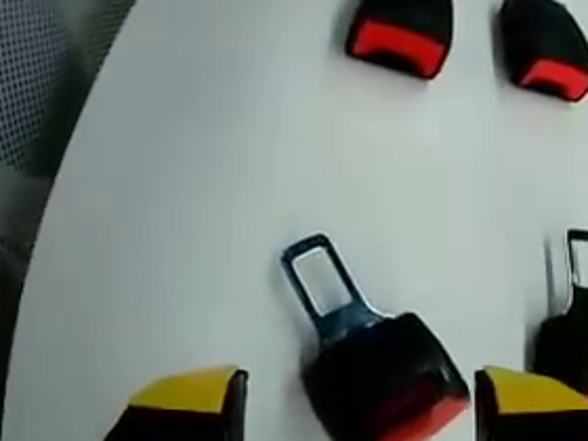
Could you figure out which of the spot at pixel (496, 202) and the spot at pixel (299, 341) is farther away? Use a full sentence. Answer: Checking the spot at pixel (496, 202) against the spot at pixel (299, 341), the farther from the camera turns out to be the spot at pixel (496, 202).
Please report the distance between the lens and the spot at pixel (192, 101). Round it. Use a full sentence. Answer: The distance between the lens and the spot at pixel (192, 101) is 20 cm.
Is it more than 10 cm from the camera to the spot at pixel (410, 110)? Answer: Yes.
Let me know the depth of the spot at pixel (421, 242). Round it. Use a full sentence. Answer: By my estimate, the spot at pixel (421, 242) is 19 cm from the camera.
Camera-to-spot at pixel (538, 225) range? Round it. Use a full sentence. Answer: Relative to the camera, the spot at pixel (538, 225) sits at a depth of 20 cm.
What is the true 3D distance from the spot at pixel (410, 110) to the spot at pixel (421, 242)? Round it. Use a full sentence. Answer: As the crow flies, the spot at pixel (410, 110) to the spot at pixel (421, 242) is 7 cm.
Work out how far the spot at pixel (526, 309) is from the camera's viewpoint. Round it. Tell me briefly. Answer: The depth of the spot at pixel (526, 309) is 18 cm.
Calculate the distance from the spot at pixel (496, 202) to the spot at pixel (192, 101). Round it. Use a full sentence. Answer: Taking depth into account, the spot at pixel (496, 202) and the spot at pixel (192, 101) are 15 cm apart.
